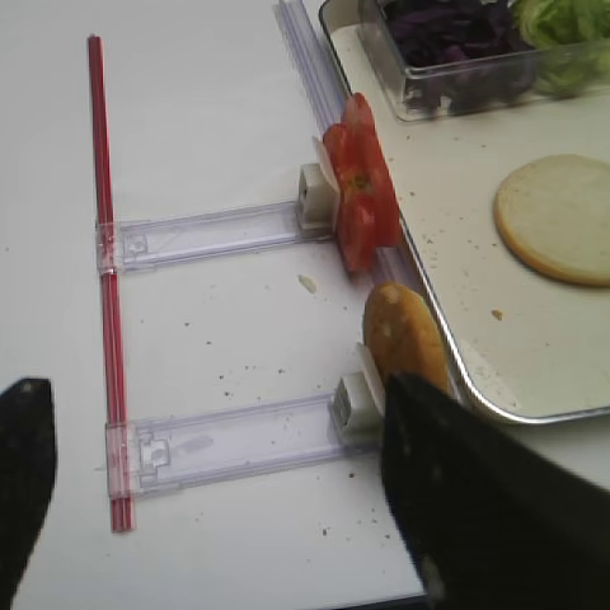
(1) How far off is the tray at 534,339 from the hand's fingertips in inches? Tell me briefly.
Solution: Around 11.5 inches, I'd say.
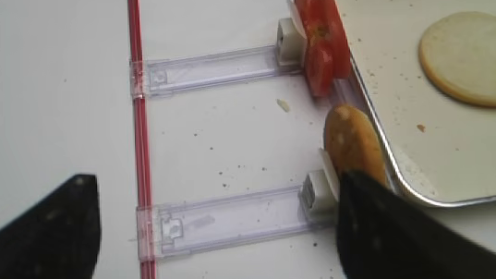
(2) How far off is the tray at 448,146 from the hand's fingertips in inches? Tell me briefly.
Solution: Around 11.5 inches, I'd say.
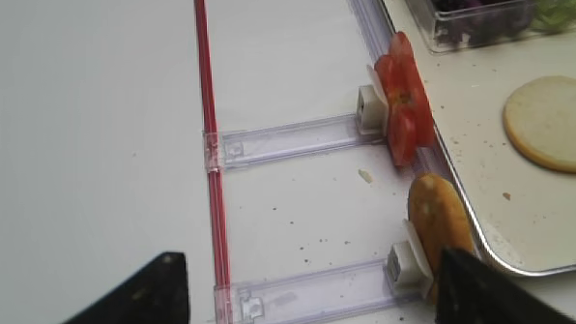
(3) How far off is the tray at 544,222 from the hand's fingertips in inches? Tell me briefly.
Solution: Around 11.4 inches, I'd say.
